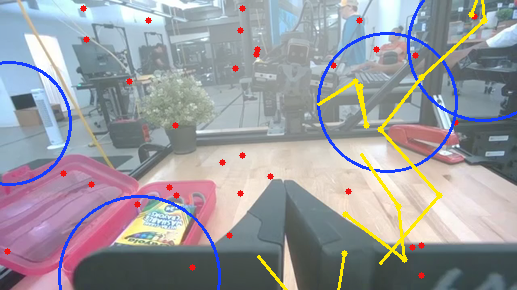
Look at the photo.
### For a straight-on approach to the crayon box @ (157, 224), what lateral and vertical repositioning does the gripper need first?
left by 14.8 cm / down by 16.0 cm

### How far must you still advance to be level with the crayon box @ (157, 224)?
about 19.4 cm

